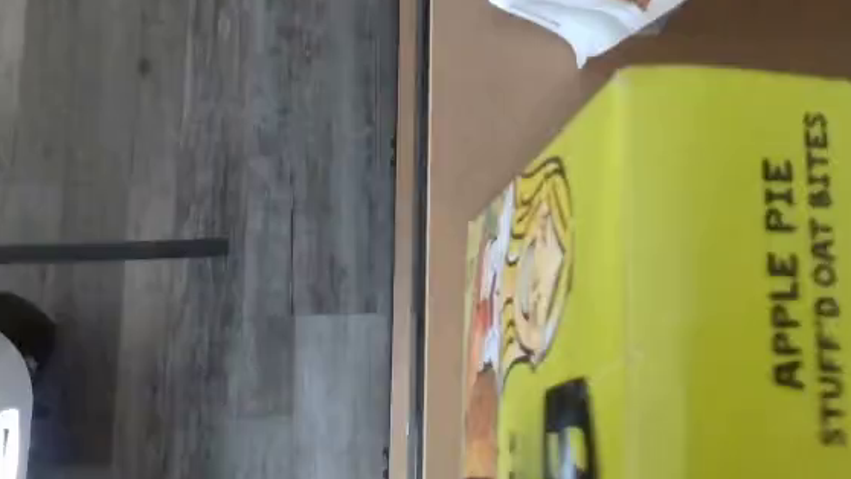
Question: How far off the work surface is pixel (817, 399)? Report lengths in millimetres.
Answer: Its height is 154 millimeters.

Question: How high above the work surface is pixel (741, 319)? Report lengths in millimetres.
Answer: It's 153 millimeters up.

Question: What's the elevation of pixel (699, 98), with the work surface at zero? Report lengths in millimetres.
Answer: It's 153 millimeters up.

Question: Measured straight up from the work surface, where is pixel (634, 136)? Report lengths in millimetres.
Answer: It's 152 millimeters up.

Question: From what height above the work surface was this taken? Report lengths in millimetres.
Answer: It's 262 millimeters up.

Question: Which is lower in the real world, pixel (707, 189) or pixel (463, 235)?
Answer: Pixel (463, 235) is lower.

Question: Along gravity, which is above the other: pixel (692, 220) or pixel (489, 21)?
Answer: Pixel (692, 220) is higher.

